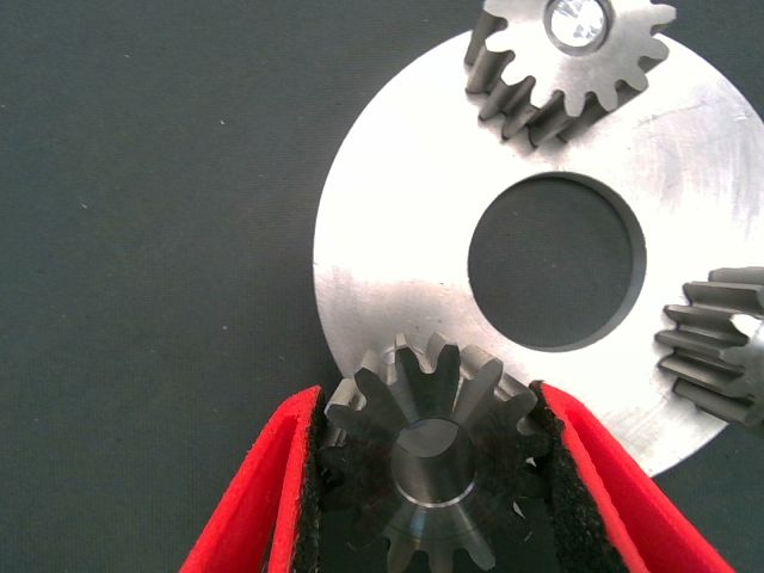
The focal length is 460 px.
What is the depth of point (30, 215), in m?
0.135
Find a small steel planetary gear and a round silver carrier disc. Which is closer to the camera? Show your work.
Small steel planetary gear: pixel (399, 453), depth ≈ 8.5 cm
Round silver carrier disc: pixel (420, 170), depth ≈ 12.7 cm
Depths: 8.5 < 12.7
Answer: small steel planetary gear
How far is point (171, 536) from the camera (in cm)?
14.1
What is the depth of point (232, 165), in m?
0.134
